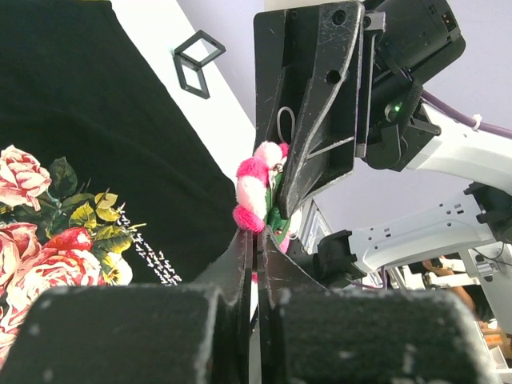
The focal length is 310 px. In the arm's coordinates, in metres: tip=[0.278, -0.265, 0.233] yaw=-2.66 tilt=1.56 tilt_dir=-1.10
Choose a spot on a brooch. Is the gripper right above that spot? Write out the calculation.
Brooch: at (250, 192)
Going straight down, the gripper lands at: (43, 319)
Offset right in the picture ≈ -0.021 m (measured in the arm's xy plane; from this camera angle, the point appears right of the landing spot)
Offset up in the picture ≈ 0.004 m
Picture right, in the arm's axes = (cos(yaw), sin(yaw)) = (cos(-2.66), sin(-2.66)) = (-0.886, -0.463)
Picture up, in the arm's axes = (-sin(yaw), cos(yaw)) = (0.463, -0.886)
Move = offset right × picture right + offset up × picture up = -0.021 × (-0.886, -0.463) + 0.004 × (0.463, -0.886) = (0.020, 0.006) m
Goal = tip + move = (0.278, -0.265) + (0.020, 0.006) = (0.298, -0.259) m
Length of the move = √(0.020² + 0.006²) = 0.021 m
Lined up (within 0.02 m)? 0.021 ≥ 0.02, so no
